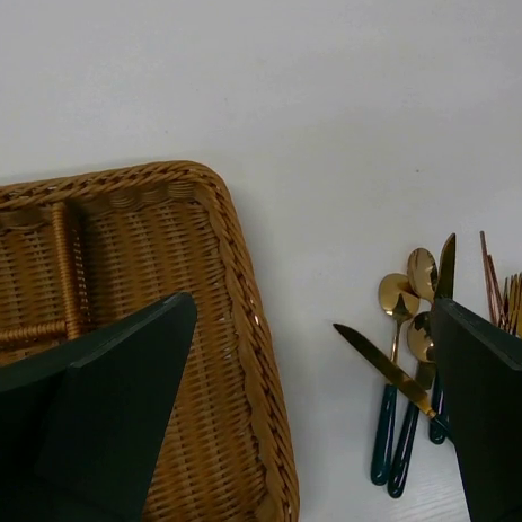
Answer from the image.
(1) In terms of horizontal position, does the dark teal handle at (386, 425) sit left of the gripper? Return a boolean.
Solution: False
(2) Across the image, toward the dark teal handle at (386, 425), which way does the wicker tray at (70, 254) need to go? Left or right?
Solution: Right
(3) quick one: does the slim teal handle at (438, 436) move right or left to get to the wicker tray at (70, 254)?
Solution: Left
